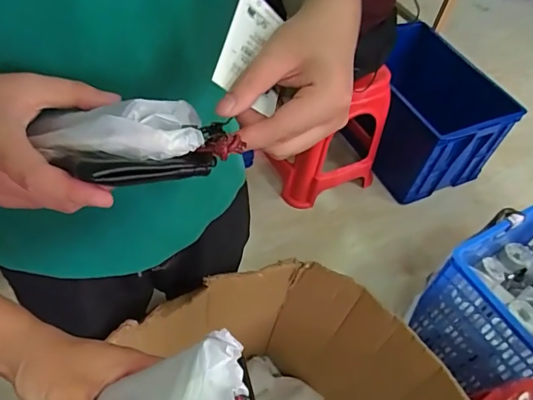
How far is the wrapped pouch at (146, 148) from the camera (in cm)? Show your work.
Edge pixels: (44, 157), (236, 135)
Actual size ≈ 12.8 cm
Size in the image = √((236 - 44)² + (157 - 135)²) = 193 px
Focal length ≈ 460 px
Distance from the camera = focal length · actual size / size in the image = 460 · 12.8 / 193 = 30.5 cm
